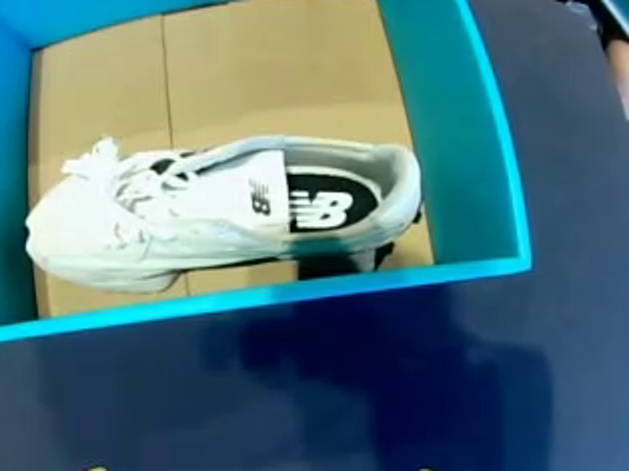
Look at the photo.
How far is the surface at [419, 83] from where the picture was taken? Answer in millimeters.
335 mm
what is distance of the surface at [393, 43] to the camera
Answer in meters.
0.37 m
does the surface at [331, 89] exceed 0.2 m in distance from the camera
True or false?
true
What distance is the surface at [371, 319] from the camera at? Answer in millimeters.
348 mm
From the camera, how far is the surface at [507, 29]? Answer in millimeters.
409 mm
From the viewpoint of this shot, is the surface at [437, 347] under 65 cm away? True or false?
true
